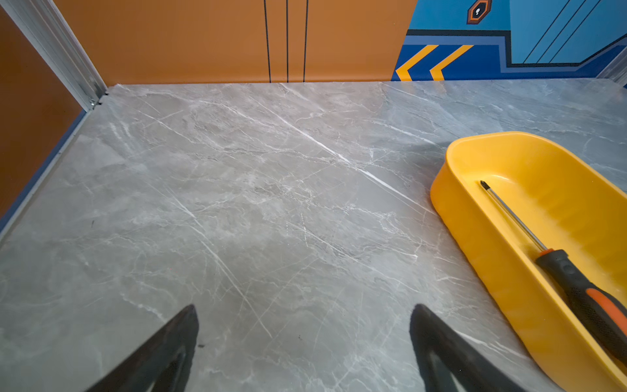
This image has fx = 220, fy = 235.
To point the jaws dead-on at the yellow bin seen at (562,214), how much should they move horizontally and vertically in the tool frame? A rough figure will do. 0.31 m to the right; 0.05 m down.
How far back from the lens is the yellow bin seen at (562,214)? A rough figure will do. 0.27 m.
